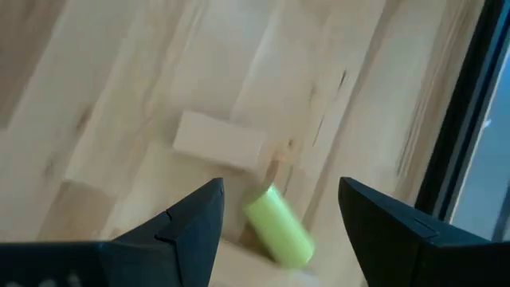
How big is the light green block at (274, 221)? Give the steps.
Physical size: about 6.0 cm
Endpoints: (258, 198), (304, 264)
Size in the image = sqrt((304 - 258)^2 + (264 - 198)^2) = 80 px
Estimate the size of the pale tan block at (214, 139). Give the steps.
Physical size: about 6.0 cm
Endpoints: (179, 129), (260, 152)
Size in the image = sqrt((260 - 179)^2 + (152 - 129)^2) = 84 px
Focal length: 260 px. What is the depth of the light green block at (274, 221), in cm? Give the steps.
Depth = focal length * physical size / size in the image = 260 * 6.0 / 80 = 19.5 cm
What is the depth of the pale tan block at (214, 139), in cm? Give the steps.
Depth = focal length * physical size / size in the image = 260 * 6.0 / 84 = 18.6 cm
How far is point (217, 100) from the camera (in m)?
0.200
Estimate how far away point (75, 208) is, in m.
0.181
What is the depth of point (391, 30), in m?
0.230
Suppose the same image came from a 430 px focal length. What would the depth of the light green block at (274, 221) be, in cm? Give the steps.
Depth = focal length * physical size / size in the image = 430 * 6.0 / 80 = 32.2 cm
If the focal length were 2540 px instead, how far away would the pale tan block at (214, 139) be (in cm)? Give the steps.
Depth = focal length * physical size / size in the image = 2540 * 6.0 / 84 = 181.4 cm
